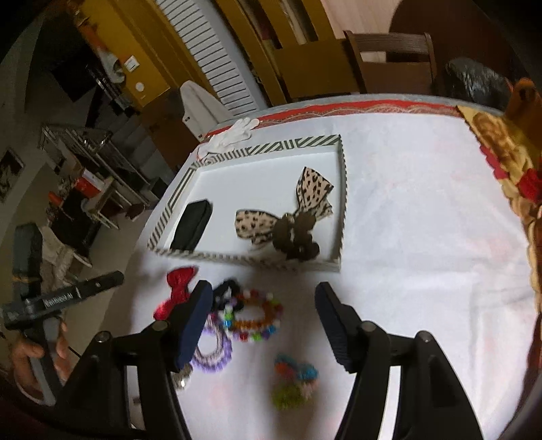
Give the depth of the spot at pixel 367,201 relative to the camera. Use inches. Somewhere near 10.1 in.
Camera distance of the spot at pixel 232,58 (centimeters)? Close to 77.4 cm.
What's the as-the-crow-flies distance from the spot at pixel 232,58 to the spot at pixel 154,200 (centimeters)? approx 182.6 cm
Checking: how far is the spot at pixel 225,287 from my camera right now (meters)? The camera is 0.260 m from the spot at pixel 225,287.
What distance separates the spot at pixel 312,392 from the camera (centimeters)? 16.1 cm or so.
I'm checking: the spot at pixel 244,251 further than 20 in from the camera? no
